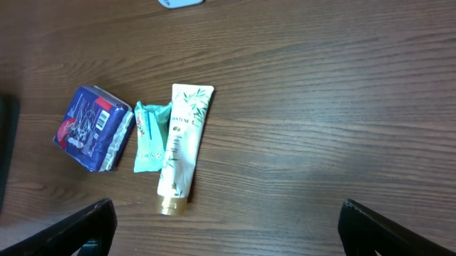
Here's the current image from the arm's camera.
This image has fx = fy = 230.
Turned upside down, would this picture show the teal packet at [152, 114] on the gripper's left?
No.
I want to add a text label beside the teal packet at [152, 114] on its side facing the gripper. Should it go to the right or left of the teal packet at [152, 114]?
Right.
